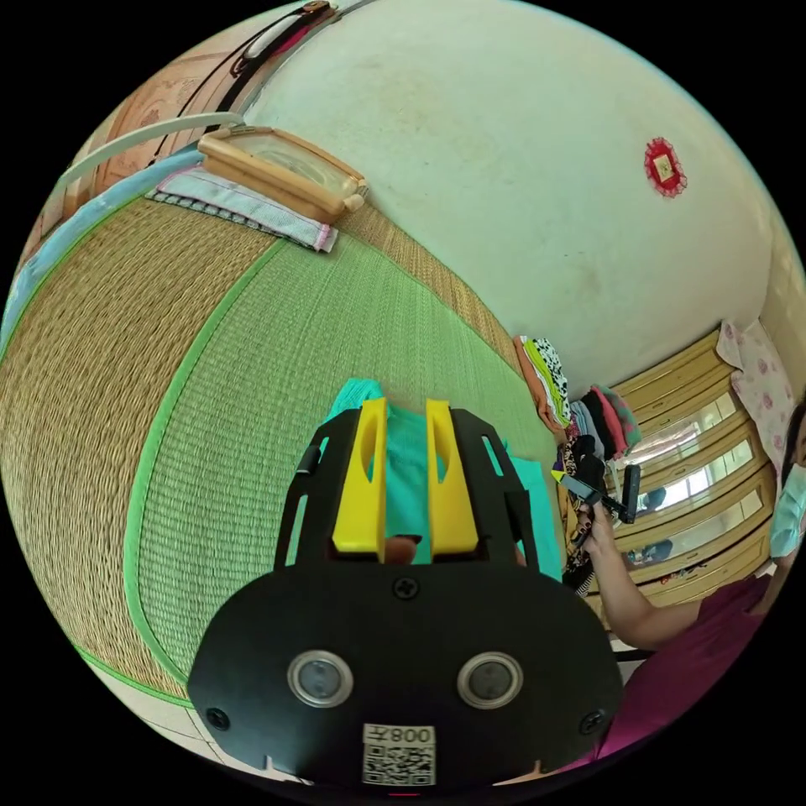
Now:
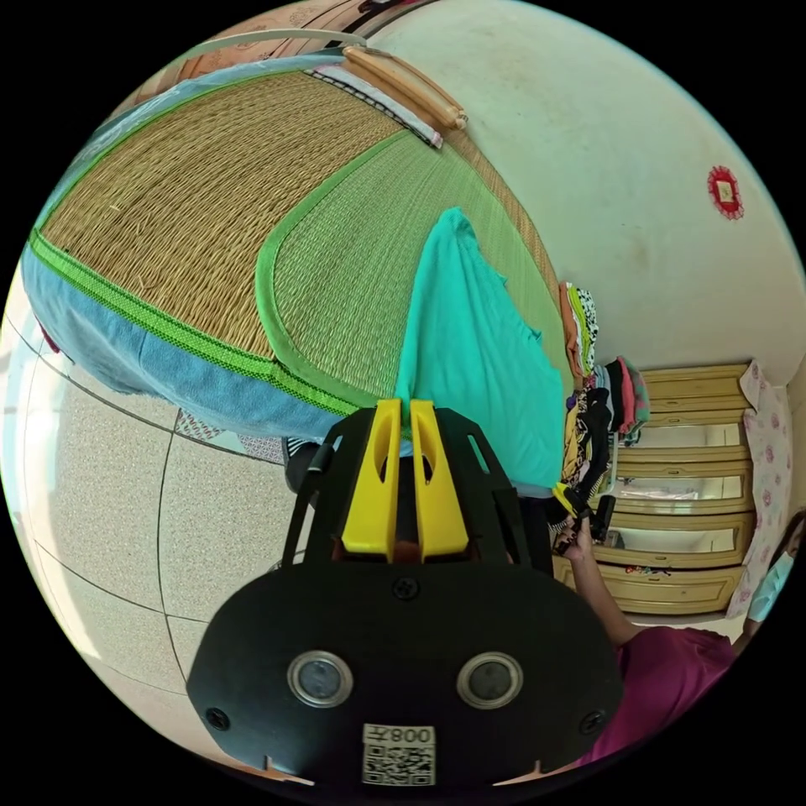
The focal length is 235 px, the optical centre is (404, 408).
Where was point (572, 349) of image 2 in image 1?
[544, 412]
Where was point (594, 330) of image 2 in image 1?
[562, 384]
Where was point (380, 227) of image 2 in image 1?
[237, 494]
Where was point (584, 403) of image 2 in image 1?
[572, 462]
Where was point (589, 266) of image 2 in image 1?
[540, 311]
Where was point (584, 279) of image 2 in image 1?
[538, 327]
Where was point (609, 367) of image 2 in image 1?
[585, 400]
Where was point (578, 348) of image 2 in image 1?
[551, 408]
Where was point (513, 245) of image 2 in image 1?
[452, 339]
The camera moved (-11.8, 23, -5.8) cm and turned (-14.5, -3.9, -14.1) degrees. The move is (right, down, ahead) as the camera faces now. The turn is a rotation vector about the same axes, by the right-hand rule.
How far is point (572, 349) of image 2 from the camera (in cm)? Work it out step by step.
Same point in image 1: (544, 412)
Lens distortion: too large to triangulate
Estimated depth ≈ 96.0 cm
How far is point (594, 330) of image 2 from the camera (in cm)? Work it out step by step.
Same point in image 1: (562, 384)
Lens distortion: too large to triangulate
Estimated depth ≈ 87.9 cm
